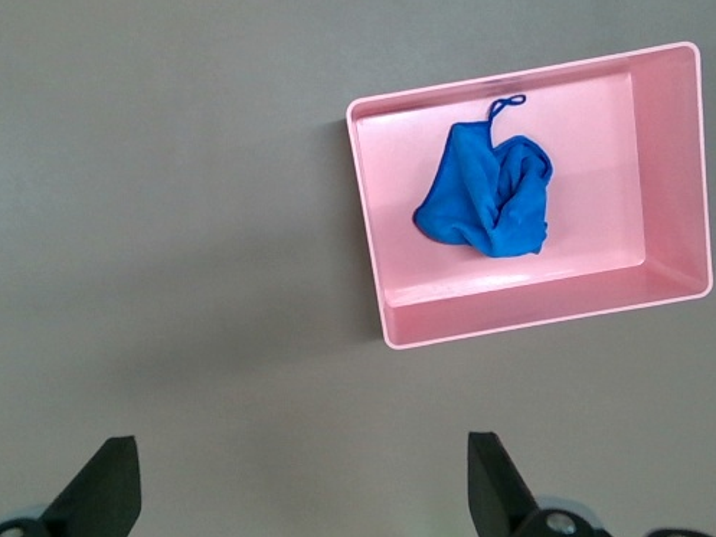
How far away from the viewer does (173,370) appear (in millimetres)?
653

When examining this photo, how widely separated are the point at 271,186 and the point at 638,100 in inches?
15.93

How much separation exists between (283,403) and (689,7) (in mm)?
624

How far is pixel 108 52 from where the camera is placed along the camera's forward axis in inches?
22.38

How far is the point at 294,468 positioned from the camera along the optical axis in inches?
27.09

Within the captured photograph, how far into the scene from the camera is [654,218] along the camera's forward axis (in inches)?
24.00

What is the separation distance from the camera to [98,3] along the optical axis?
0.557 m

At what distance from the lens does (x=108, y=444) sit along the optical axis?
0.484 ft

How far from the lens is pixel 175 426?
669 mm

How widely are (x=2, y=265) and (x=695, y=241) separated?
73.9 centimetres

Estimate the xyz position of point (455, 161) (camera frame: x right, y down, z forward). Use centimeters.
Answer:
(10.3, -11.3, 59.0)

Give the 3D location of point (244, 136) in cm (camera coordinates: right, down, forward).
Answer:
(-12.4, -14.4, 59.4)

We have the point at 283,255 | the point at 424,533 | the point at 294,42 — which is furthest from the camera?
the point at 424,533

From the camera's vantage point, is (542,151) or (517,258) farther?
(517,258)

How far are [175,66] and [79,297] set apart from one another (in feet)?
0.924

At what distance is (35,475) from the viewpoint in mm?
678

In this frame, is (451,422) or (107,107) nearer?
(107,107)
